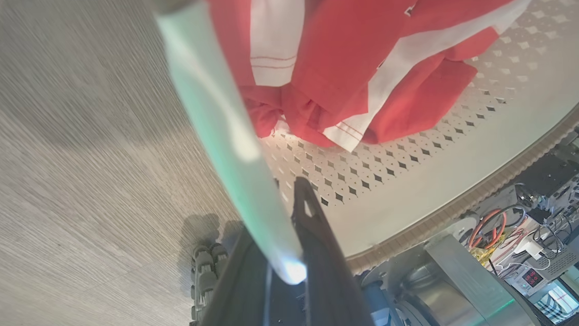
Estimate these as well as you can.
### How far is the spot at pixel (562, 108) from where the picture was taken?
Roughly 189 millimetres from the viewpoint.

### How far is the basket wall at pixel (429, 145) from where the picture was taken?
Roughly 217 millimetres from the viewpoint.

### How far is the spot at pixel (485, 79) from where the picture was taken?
Roughly 213 millimetres from the viewpoint.

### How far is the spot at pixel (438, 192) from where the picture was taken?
Roughly 202 millimetres from the viewpoint.

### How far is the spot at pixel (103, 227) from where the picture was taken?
Roughly 304 millimetres from the viewpoint.

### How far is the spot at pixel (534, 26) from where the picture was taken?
Roughly 187 millimetres from the viewpoint.

